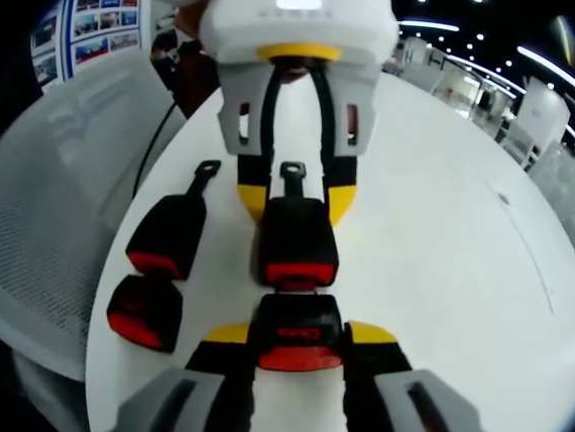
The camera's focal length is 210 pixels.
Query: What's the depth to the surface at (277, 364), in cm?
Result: 10 cm
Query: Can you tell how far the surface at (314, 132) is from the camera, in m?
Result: 0.32 m
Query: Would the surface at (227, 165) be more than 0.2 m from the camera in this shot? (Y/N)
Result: Y
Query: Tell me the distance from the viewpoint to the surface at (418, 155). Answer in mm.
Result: 310 mm
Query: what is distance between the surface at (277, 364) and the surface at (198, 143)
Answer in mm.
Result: 299 mm
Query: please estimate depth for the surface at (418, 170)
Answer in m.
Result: 0.28 m
